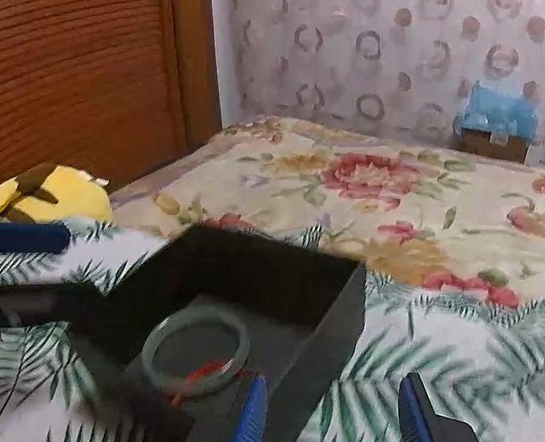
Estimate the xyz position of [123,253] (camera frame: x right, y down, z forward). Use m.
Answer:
(-0.140, 0.026, 0.378)

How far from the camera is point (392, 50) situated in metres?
1.846

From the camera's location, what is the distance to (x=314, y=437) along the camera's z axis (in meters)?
0.197

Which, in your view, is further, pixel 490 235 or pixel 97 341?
pixel 490 235

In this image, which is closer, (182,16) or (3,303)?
(3,303)

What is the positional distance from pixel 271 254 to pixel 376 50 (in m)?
1.894

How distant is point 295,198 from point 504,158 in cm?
106.2

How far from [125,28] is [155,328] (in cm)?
110.5

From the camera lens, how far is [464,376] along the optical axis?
21.3cm

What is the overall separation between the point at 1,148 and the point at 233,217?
598mm

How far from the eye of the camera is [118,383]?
189 mm

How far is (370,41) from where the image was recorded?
1.873 metres

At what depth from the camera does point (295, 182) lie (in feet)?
3.713

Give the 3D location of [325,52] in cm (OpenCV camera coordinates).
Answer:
(24.0, -86.6, 200.8)

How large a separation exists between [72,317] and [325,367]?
127 millimetres

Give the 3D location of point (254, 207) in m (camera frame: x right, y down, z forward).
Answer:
(-0.043, -0.033, 1.019)

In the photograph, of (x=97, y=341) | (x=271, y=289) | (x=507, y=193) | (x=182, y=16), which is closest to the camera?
(x=97, y=341)

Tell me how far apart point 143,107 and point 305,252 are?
3.735 feet

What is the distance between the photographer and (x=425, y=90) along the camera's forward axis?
1862mm

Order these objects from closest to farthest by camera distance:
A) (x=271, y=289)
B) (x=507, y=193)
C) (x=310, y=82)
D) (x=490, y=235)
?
(x=271, y=289) < (x=490, y=235) < (x=507, y=193) < (x=310, y=82)

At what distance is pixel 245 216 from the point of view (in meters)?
0.981

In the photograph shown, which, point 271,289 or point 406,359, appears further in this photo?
point 271,289

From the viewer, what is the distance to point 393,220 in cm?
91.6
